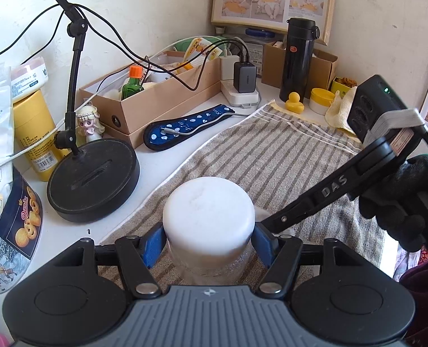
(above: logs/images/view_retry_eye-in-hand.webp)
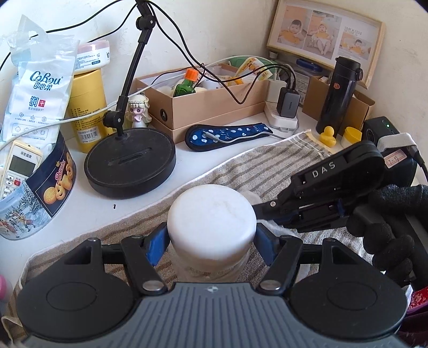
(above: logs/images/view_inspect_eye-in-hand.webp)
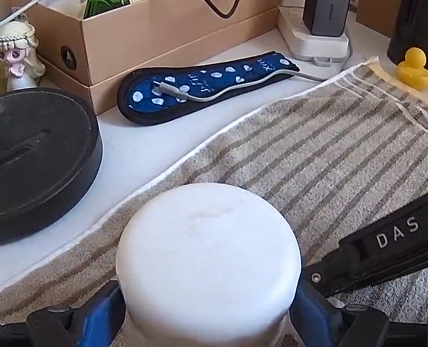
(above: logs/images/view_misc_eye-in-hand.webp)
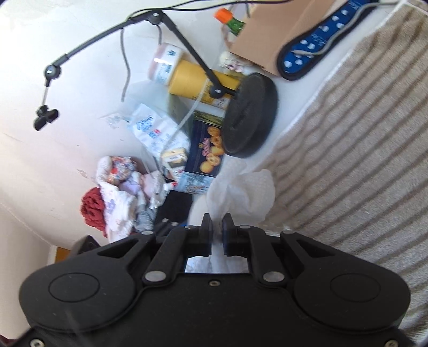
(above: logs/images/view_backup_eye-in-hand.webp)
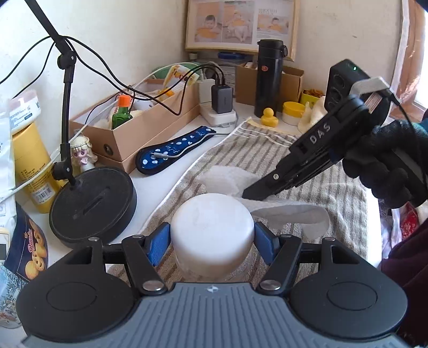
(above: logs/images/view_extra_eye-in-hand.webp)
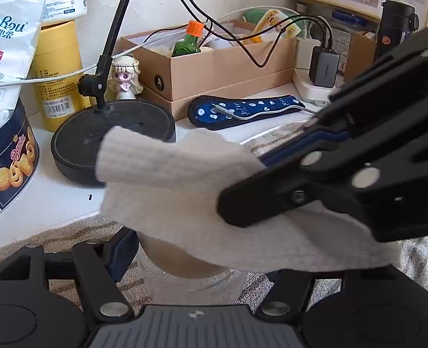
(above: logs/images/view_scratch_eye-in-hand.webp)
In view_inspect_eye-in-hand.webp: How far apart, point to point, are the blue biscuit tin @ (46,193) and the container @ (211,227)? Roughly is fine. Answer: Roughly 26 centimeters
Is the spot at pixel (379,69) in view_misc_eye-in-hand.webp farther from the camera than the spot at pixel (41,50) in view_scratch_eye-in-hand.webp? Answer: Yes
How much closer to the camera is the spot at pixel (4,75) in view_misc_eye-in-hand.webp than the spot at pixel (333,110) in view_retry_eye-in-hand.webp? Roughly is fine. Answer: 7 centimeters
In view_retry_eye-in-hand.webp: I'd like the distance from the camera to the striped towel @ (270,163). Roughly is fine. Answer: Roughly 32 centimeters
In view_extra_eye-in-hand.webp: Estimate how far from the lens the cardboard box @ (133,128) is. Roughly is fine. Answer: Roughly 33 centimeters
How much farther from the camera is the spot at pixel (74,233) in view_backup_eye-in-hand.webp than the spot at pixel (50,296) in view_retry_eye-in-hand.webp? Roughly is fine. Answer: 150 centimeters
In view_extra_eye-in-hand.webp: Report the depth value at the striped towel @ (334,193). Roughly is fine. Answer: Roughly 30 centimeters
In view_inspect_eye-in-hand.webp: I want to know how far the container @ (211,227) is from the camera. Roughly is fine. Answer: Roughly 11 centimeters
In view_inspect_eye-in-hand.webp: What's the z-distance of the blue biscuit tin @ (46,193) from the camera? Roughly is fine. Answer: Roughly 21 centimeters
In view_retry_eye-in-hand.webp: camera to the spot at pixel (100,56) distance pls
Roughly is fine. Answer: Roughly 37 centimeters
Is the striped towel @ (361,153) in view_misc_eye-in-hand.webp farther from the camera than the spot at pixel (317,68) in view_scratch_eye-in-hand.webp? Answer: No
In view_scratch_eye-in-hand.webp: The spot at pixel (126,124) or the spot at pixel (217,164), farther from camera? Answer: The spot at pixel (126,124)
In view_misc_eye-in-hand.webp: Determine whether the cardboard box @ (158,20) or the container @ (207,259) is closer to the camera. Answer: The container
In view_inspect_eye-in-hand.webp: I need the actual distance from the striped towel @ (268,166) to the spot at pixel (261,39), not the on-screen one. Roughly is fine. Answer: Roughly 52 centimeters
